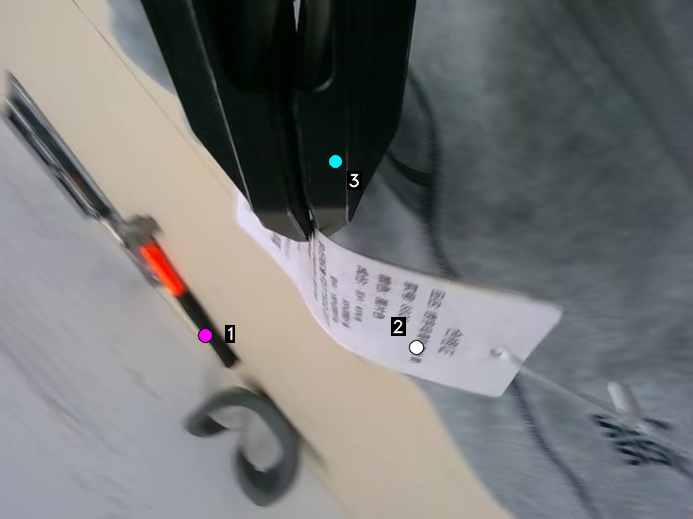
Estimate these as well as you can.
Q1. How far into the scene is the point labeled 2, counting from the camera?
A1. 11.1 cm

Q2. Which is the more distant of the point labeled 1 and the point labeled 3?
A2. the point labeled 1

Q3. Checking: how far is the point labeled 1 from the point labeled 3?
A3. 52.3 cm

